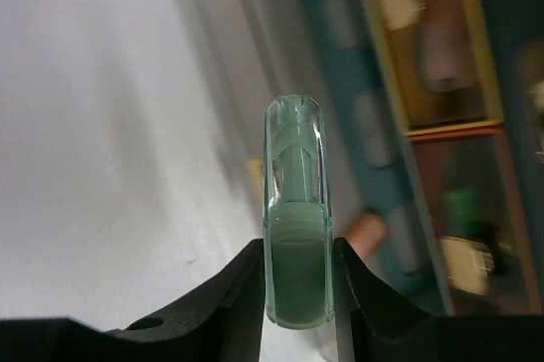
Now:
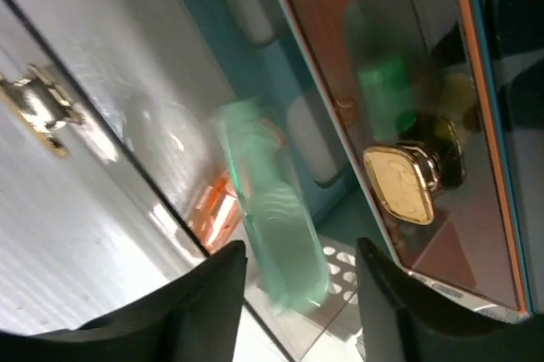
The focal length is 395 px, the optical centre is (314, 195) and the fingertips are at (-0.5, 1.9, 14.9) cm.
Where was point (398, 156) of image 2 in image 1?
[464, 244]
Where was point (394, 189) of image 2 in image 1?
[464, 269]
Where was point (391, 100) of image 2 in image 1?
[465, 213]
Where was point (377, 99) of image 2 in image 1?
[459, 211]
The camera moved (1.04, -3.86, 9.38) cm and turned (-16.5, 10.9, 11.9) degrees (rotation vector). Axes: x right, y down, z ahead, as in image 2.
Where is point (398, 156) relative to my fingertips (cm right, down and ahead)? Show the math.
Same point in image 1: (464, 244)
Lens distortion: small
Without the rotation = (464, 244) rotated by (16.5, -10.9, -11.9) degrees = (379, 107)
Shift in y = 107 - 156 = -49 px
Pixels from centre = 107 - 195 = -88 px
Depth = (focal length × move down - pixels from centre × move ahead) / shift = (395 × (-3.86) - (-88) × 9.38) / (-49) = (-1524.7 - (-825.44)) / (-49) = -699.26 / (-49) = 14.3 cm
Right of the camera = (x - centre x) × depth / focal length = (398 - 314) × 14.3 / 395 = 3.0 cm
Down from the camera = (y - centre y) × depth / focal length = (156 - 195) × 14.3 / 395 = -1.4 cm
Offset = (right, down, depth) - fingertips = (3.0, -1.4, 14.3) - (-0.5, 1.9, 14.9) = (3.5, -3.3, -0.6) cm
Is that point where the fingertips would close? no
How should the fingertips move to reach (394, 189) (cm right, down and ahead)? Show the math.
Same point in image 1: (464, 269)
Lens distortion: small
Without the rotation = (464, 269) rotated by (16.5, -10.9, -11.9) degrees = (382, 131)
Shift in y = 131 - 189 = -58 px
Pixels from centre = 131 - 195 = -64 px
Depth = (focal length × move down - pixels from centre × move ahead) / shift = (395 × (-3.86) - (-64) × 9.38) / (-58) = (-1524.7 - (-600.32)) / (-58) = -924.38 / (-58) = 15.9 cm
Right of the camera = (x - centre x) × depth / focal length = (394 - 314) × 15.9 / 395 = 3.2 cm
Down from the camera = (y - centre y) × depth / focal length = (189 - 195) × 15.9 / 395 = -0.2 cm
Offset = (right, down, depth) - fingertips = (3.2, -0.2, 15.9) - (-0.5, 1.9, 14.9) = (3.7, -2.1, 1.0) cm
Is that point where the fingertips would close? no
